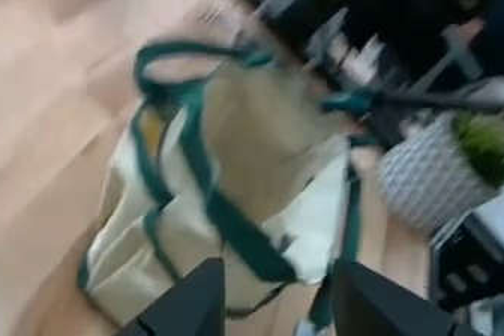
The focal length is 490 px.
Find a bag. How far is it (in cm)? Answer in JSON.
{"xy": [176, 210], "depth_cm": 27.2}
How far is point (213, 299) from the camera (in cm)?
8.5
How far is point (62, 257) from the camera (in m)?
0.35
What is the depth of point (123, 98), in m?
0.46
